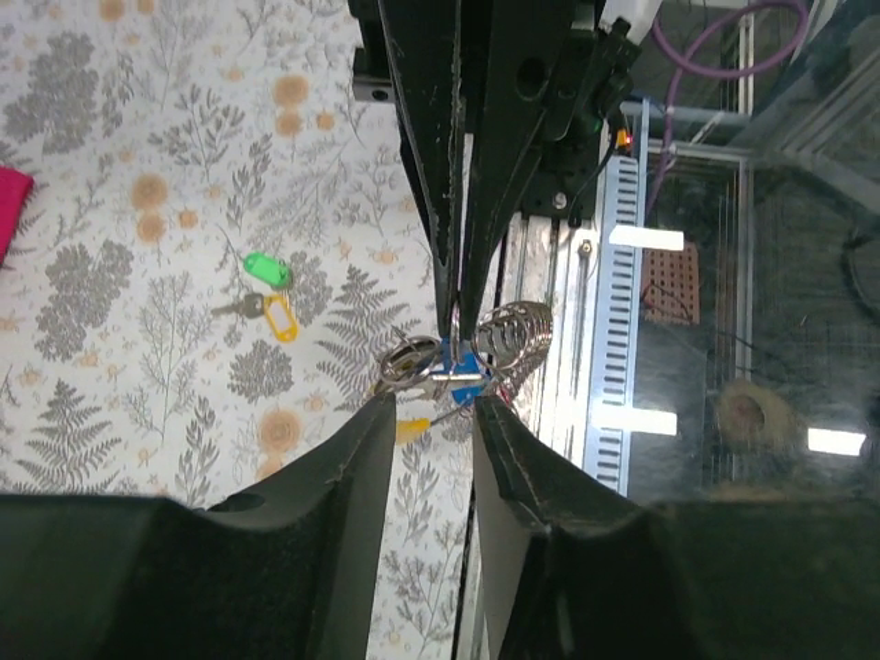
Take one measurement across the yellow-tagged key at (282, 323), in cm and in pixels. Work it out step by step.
Actual span ≈ 4.9 cm
Endpoints: (270, 295), (290, 340)
Span in pixels = sqrt((290 - 270)^2 + (340 - 295)^2) = 49 px
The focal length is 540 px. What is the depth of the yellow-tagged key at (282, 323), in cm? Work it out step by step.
Distance from the camera = focal length * actual span / span in pixels = 540 * 4.9 / 49 = 54.0 cm
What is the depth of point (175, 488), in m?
0.48
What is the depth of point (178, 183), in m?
0.55
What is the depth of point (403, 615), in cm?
45.0
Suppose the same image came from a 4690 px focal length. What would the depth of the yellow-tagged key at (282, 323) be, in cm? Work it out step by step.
Distance from the camera = focal length * actual span / span in pixels = 4690 * 4.9 / 49 = 469.0 cm
